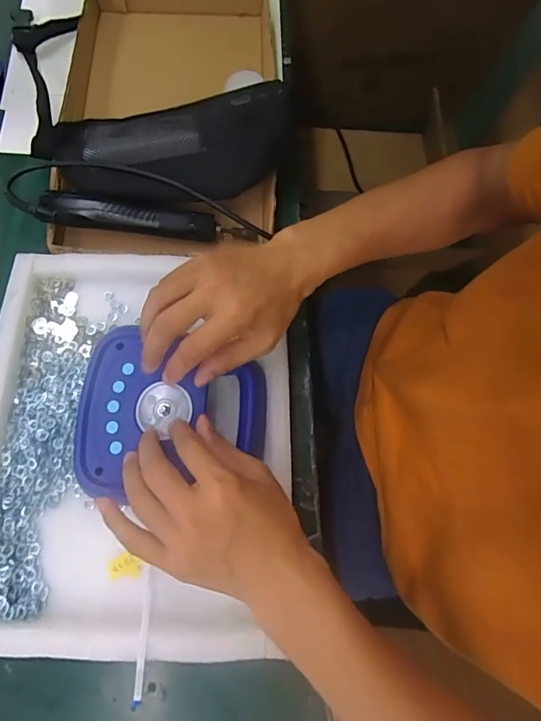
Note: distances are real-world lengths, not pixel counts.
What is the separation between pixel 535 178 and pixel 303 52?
101.4cm

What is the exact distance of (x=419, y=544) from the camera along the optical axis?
1.736 feet

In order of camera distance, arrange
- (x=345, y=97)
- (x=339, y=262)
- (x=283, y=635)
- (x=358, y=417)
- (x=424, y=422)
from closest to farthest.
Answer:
(x=283, y=635) < (x=339, y=262) < (x=424, y=422) < (x=358, y=417) < (x=345, y=97)

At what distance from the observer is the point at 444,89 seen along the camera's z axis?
1185 millimetres

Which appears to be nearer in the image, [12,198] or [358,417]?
[12,198]

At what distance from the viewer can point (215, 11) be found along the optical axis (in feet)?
1.812

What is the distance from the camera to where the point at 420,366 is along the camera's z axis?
51.0 centimetres

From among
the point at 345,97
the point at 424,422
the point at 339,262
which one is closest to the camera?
the point at 339,262

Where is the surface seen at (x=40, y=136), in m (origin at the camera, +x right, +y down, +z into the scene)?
(-0.273, -0.269, 0.461)

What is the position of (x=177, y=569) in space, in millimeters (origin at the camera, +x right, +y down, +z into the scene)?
(-73, 147, 362)

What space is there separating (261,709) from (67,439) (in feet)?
0.960

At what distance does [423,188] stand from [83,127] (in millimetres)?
401

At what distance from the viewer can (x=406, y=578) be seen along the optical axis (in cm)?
56.8

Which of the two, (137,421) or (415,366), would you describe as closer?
(137,421)

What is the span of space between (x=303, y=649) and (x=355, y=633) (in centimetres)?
3.9

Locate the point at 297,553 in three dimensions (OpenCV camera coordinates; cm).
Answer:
(1.6, 13.4, 36.7)

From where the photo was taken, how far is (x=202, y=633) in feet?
1.386

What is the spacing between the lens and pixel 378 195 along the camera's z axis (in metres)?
0.455

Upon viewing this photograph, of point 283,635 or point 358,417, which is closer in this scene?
point 283,635

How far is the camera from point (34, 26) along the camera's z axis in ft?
1.727

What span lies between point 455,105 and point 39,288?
4.305 feet

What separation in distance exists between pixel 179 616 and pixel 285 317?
10.75 inches

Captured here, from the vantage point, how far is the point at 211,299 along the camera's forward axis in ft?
1.156
